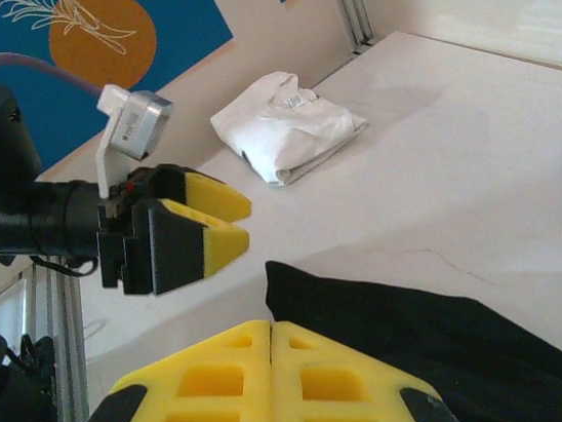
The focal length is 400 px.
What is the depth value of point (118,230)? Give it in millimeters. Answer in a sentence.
In this image, the depth of point (118,230) is roughly 266 mm.
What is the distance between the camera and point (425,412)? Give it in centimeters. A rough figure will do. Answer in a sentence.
Along the camera's viewing axis, point (425,412) is 6 cm out.
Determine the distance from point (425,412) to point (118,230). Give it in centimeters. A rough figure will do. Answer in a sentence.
distance from point (425,412) to point (118,230) is roughly 25 cm
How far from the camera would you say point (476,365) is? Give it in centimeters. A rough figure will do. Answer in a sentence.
The distance between the lens and point (476,365) is 32 cm.
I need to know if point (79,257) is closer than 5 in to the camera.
no
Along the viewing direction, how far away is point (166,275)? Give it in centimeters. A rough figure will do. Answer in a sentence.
Point (166,275) sits 25 cm from the camera.
